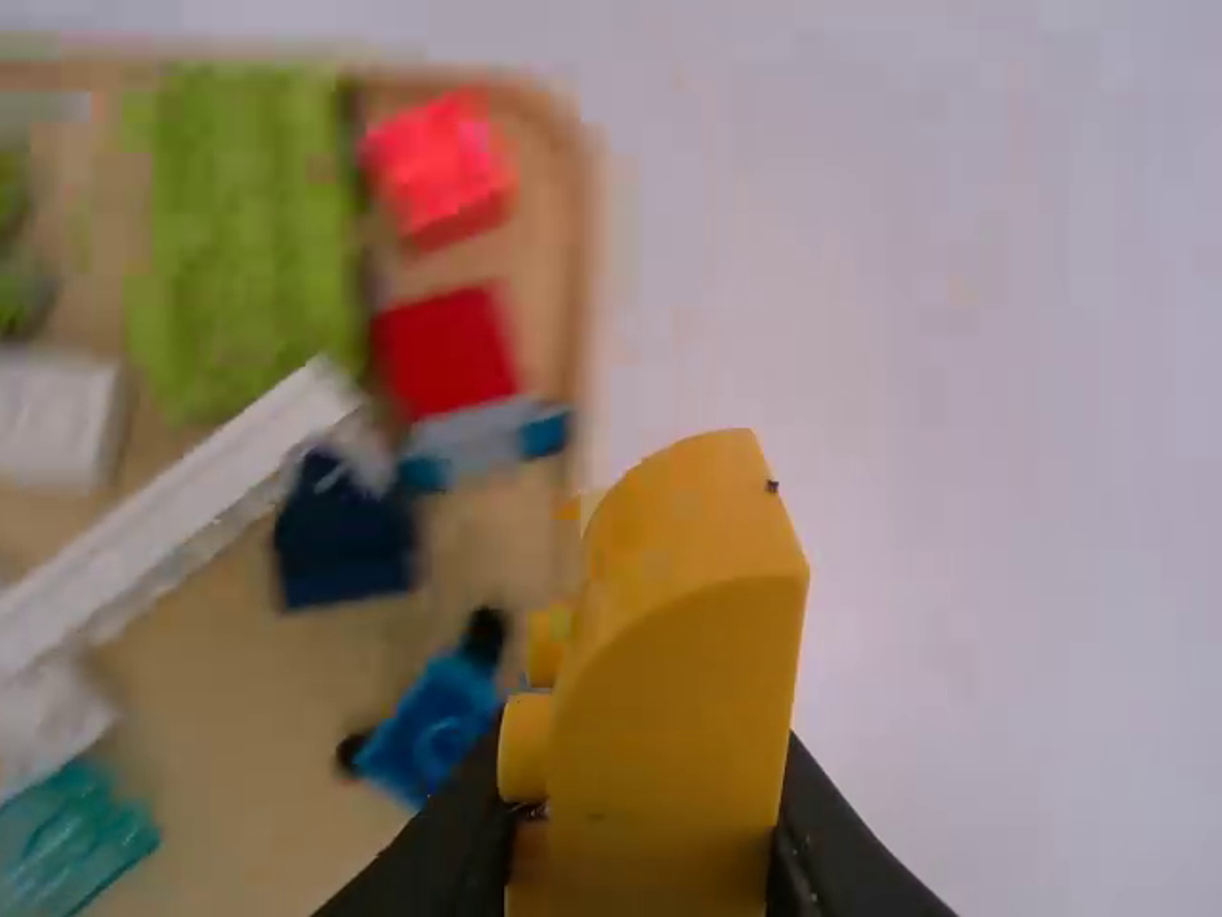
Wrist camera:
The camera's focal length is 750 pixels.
With one ping from a sonar on the camera, would it pick up the echo off the yellow curved block @ (659, 746) before the one off the darker red block @ (443, 358)? yes
From the camera's view, does putting your hand on the right side of the darker red block @ (443, 358) and pushing move the darker red block @ (443, 358) toward the yellow curved block @ (659, 746)? no
If the arm drove the camera straight at either of the darker red block @ (443, 358) or the yellow curved block @ (659, 746) at the same speed, which would leave less time to stop before impact? the yellow curved block
